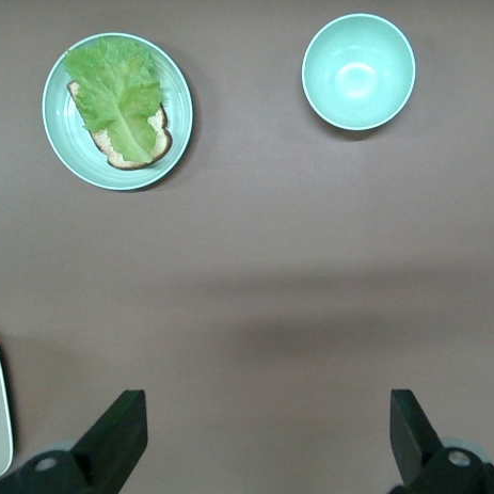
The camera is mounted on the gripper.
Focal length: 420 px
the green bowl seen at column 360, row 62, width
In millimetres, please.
Maybe 135 millimetres.

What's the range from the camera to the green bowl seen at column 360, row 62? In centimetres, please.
Approximately 52.7 centimetres.

